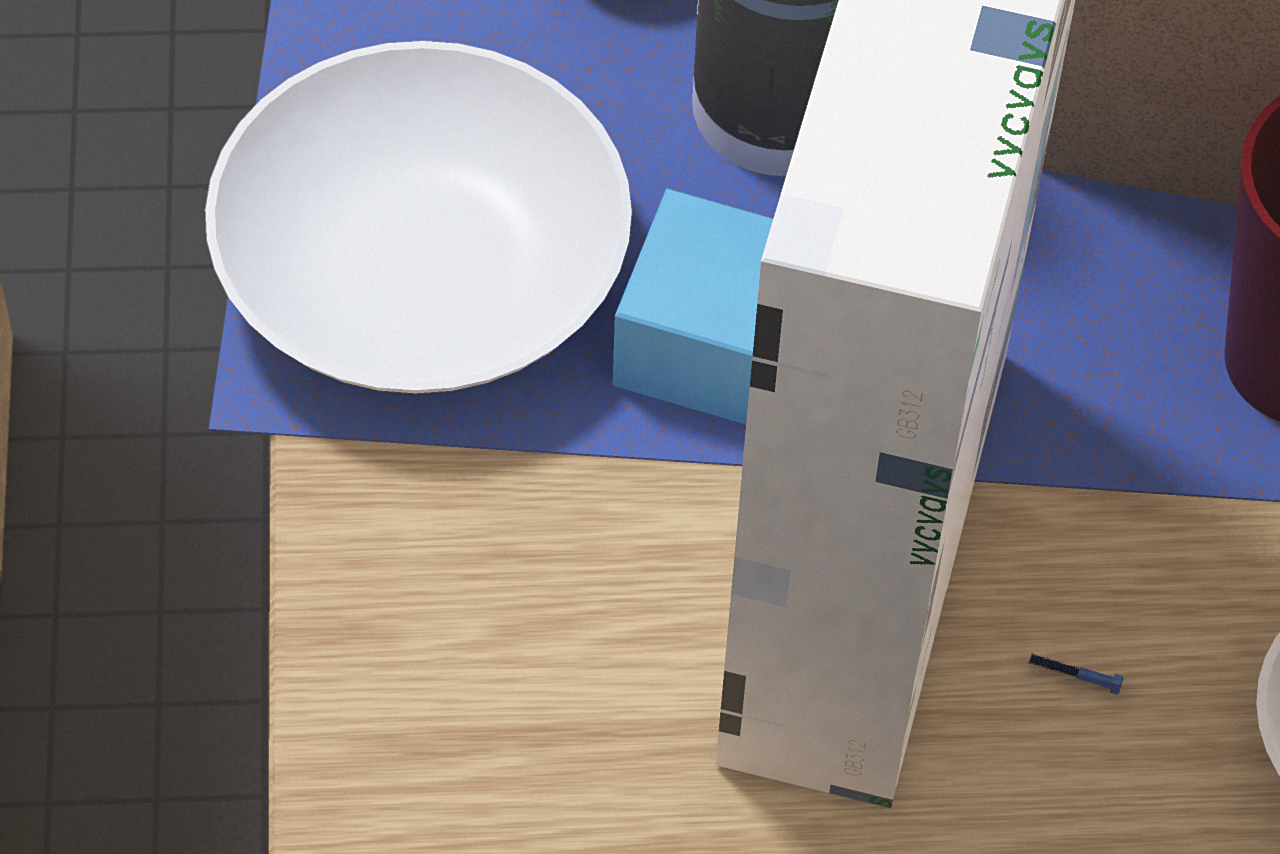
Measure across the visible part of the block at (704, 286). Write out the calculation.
Real span ≈ 6.7 cm
Edges: (671, 402), (727, 206)
Apparent span = √((727 − 671)² + (402 − 206)²) = 204 px
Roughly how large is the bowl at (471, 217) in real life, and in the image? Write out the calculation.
Real span ≈ 13.9 cm
Edges: (206, 217), (630, 217)
Apparent span = 630 − 206 = 424 px
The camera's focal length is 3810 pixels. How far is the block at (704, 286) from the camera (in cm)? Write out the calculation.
Distance from the camera = focal length × real span / apparent span = 3810 × 6.7 / 204 = 125.1 cm
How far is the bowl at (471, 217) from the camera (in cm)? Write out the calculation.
Distance from the camera = focal length × real span / apparent span = 3810 × 13.9 / 424 = 124.9 cm
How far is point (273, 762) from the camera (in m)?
1.183
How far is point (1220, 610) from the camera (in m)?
1.219
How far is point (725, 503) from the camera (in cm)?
123.6
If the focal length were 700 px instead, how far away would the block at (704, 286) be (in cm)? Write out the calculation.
Distance from the camera = focal length × real span / apparent span = 700 × 6.7 / 204 = 23.0 cm
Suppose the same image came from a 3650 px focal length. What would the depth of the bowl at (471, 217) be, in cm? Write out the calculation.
Distance from the camera = focal length × real span / apparent span = 3650 × 13.9 / 424 = 119.7 cm
